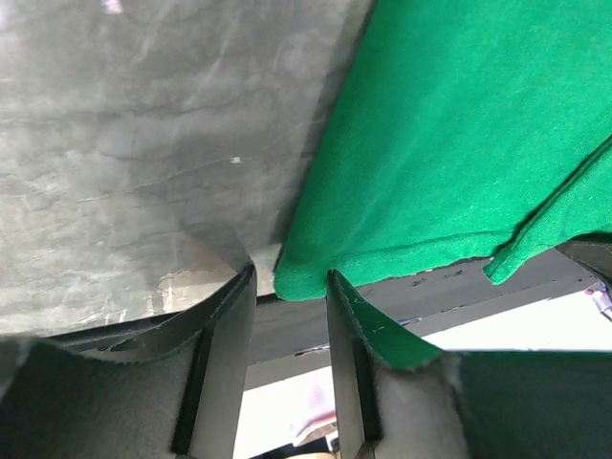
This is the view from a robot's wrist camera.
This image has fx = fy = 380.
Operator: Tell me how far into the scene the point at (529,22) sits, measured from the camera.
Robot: ~90 mm.
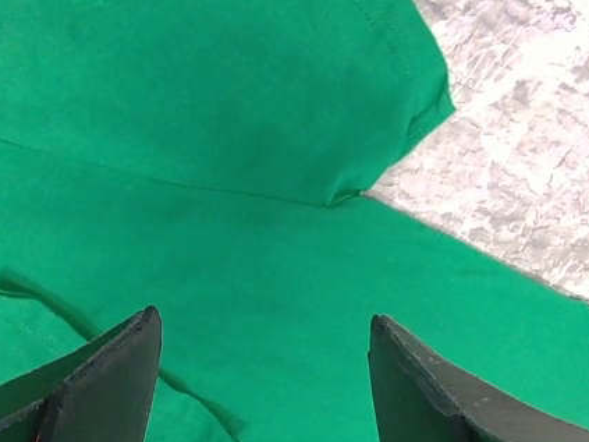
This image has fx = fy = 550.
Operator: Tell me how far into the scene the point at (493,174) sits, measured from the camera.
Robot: ~298 mm.
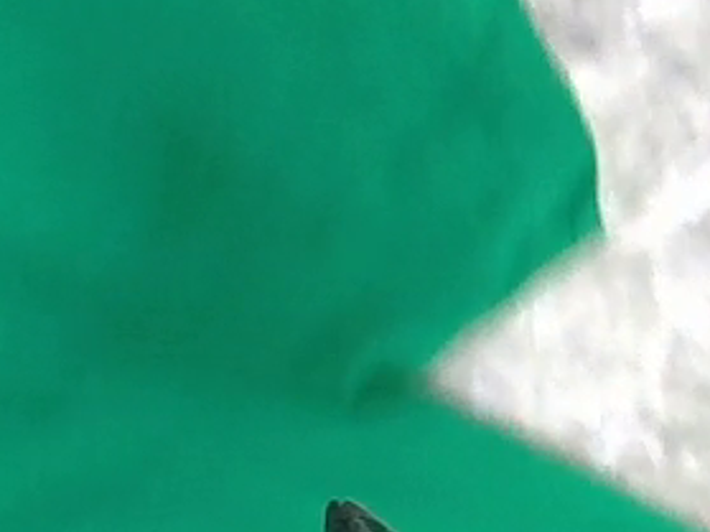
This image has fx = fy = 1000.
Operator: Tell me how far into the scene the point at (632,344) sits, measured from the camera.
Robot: ~284 mm.
